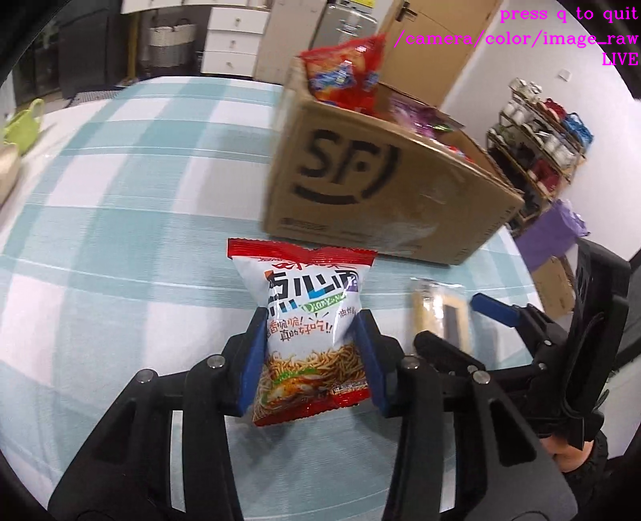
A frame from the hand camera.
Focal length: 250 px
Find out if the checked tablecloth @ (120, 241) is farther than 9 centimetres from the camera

Yes.

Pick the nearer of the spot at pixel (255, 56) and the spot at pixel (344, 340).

spot at pixel (344, 340)

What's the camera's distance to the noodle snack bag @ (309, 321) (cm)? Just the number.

11

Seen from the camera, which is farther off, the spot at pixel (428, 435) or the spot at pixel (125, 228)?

spot at pixel (125, 228)

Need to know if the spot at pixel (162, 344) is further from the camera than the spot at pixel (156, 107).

No.

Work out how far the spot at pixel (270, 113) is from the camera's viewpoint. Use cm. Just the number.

37

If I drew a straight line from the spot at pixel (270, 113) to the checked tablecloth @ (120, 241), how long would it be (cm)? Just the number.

31

